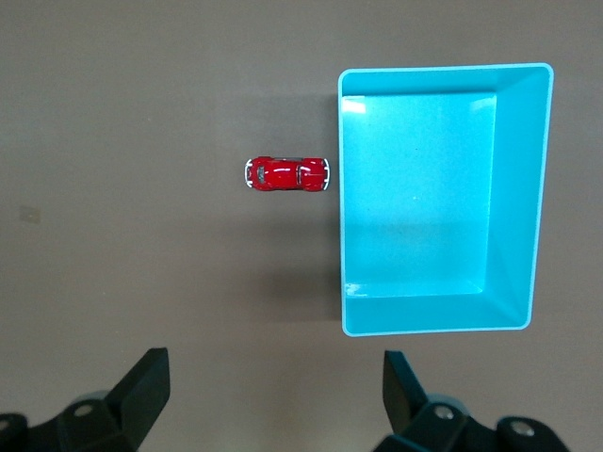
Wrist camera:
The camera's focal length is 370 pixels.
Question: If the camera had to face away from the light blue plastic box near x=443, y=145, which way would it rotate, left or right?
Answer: left

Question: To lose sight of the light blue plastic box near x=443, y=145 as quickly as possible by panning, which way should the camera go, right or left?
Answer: left

